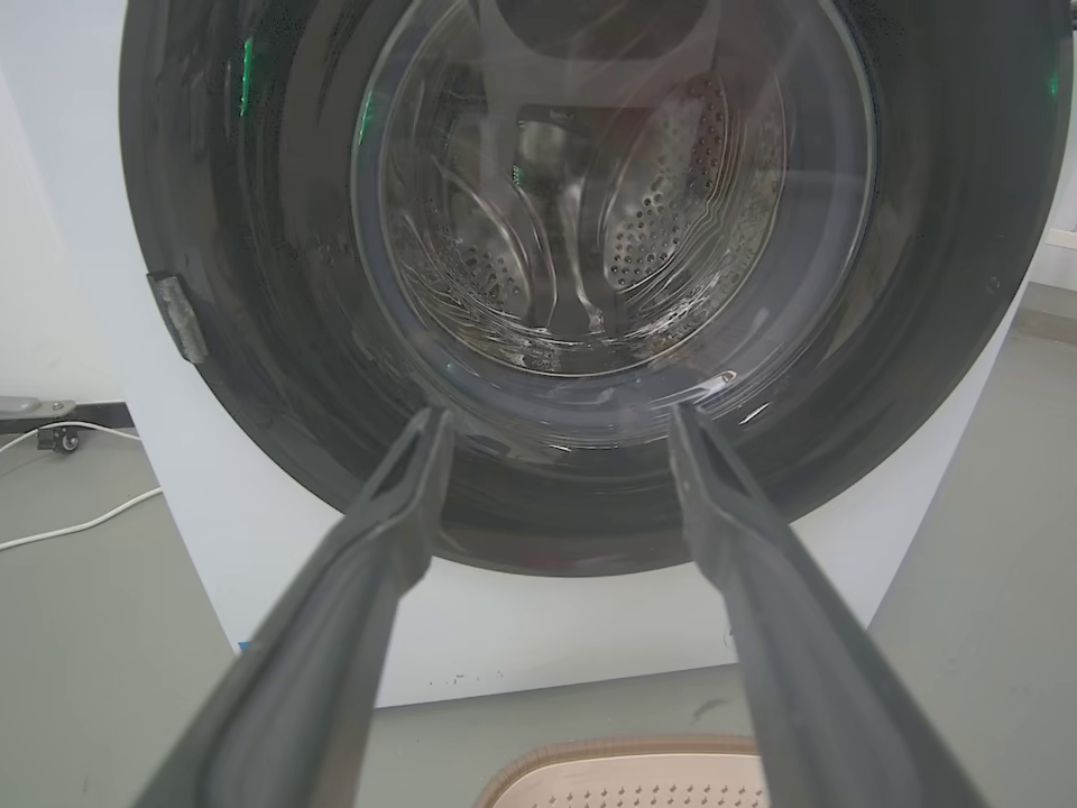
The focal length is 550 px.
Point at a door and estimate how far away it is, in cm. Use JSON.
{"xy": [229, 282], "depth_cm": 28.2}
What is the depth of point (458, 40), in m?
0.290
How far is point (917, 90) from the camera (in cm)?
29.0
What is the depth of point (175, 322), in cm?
27.9
